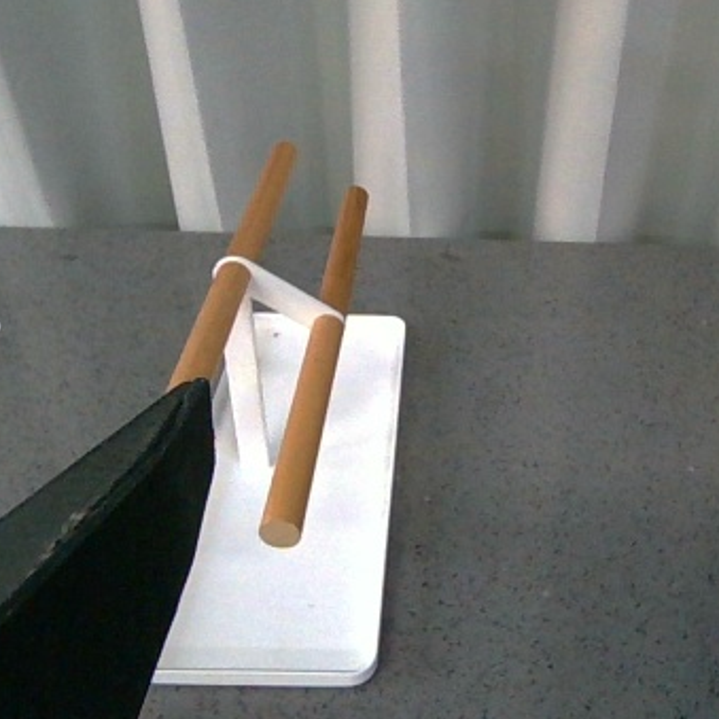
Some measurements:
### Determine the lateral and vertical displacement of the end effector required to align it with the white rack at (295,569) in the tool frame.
left by 3.7 in; down by 10.8 in

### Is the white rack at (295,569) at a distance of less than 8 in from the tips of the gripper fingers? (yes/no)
no

